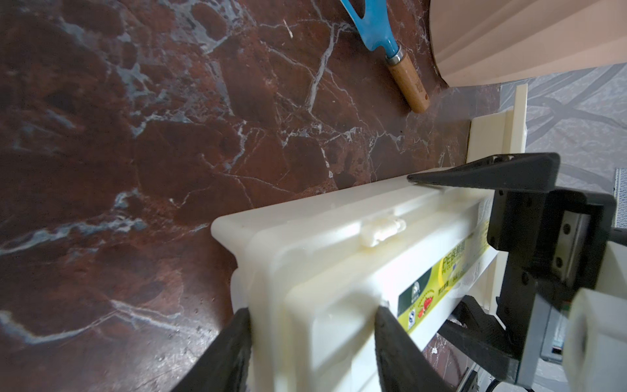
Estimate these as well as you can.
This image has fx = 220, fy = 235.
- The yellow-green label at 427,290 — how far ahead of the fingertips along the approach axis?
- Around 0.029 metres
